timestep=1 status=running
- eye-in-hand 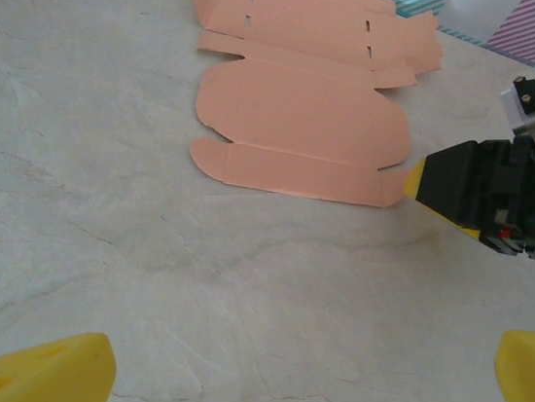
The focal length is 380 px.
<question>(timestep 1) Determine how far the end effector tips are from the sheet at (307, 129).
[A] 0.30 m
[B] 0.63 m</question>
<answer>[A] 0.30 m</answer>
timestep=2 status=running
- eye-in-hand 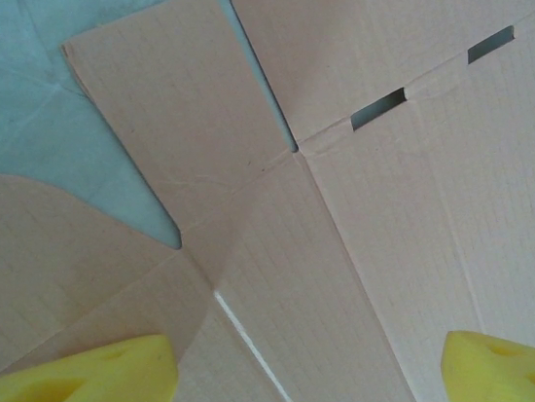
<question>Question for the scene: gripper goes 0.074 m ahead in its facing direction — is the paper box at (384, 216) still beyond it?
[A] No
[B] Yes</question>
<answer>[A] No</answer>
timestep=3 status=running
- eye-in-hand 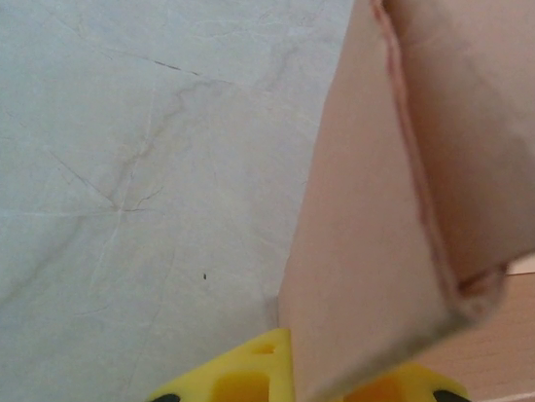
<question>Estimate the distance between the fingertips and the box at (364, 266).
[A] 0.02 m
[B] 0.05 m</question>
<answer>[B] 0.05 m</answer>
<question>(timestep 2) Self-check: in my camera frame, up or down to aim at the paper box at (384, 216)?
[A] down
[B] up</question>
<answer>[B] up</answer>
